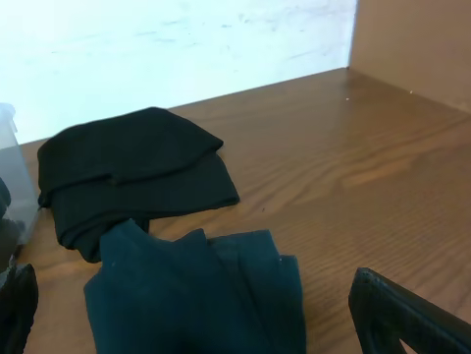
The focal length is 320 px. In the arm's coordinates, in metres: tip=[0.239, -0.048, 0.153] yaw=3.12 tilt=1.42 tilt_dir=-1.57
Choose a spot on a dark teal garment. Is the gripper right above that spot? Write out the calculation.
Dark teal garment: pixel (195, 285)
Spot straight below the gripper: below the picture
Error right in the picture ≈ -0.018 m
Error up in the picture ≈ 0.097 m
Picture right, in the arm's axes = (cos(yaw), sin(yaw)) = (cos(3.12), sin(3.12)) = (-1.000, 0.022)
Picture up, in the arm's axes = (-sin(yaw), cos(yaw)) = (-0.022, -1.000)
Move = error right × picture right + error up × picture up = -0.018 × (-1.000, 0.022) + 0.097 × (-0.022, -1.000) = (0.016, -0.097) m
Goal = tip + move = (0.239, -0.048) + (0.016, -0.097) = (0.255, -0.145) m
Length of the move = √(0.016² + (-0.097)²) = 0.098 m
Lined up (within 0.02 m)? 0.098 ≥ 0.02, so no
